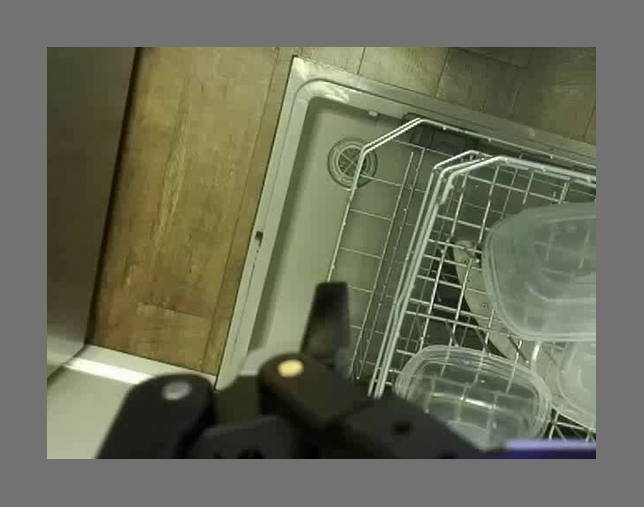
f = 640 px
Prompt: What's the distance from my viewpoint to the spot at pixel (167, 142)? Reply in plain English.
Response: About 128.1 cm.

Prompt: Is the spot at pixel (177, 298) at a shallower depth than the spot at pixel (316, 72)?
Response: no

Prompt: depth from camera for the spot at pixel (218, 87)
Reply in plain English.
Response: Roughly 124.9 cm.

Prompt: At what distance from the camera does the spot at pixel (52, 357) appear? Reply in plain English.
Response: Maybe 120.5 cm.

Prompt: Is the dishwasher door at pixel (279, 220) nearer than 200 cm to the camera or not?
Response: yes

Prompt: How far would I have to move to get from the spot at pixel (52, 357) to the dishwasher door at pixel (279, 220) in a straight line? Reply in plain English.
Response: Looks like 47.2 cm.

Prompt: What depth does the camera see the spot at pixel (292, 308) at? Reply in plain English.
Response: Roughly 116.6 cm from the viewpoint.

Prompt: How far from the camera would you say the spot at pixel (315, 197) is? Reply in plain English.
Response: Approximately 111.1 cm.

